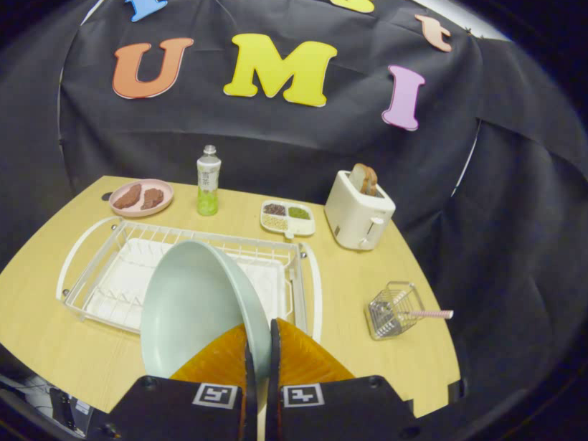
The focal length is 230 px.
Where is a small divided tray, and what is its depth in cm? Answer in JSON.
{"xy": [287, 218], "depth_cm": 66.5}
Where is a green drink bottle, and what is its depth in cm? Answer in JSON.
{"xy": [208, 181], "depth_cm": 56.7}
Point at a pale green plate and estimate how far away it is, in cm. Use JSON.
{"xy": [191, 305], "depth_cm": 22.0}
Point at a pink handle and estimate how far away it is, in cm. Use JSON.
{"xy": [434, 314], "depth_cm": 27.7}
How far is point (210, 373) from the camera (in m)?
0.08
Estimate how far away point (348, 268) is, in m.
0.54
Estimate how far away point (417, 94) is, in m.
0.56
